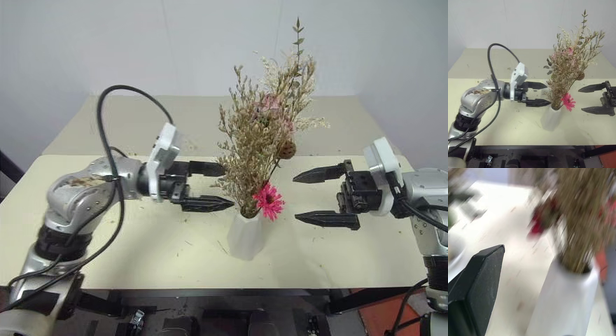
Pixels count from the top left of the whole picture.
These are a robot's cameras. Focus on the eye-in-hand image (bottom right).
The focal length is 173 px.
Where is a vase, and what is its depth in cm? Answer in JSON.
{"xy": [563, 303], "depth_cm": 16.2}
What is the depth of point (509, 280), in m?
0.31
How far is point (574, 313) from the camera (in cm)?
16.8
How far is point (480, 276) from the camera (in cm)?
6.8
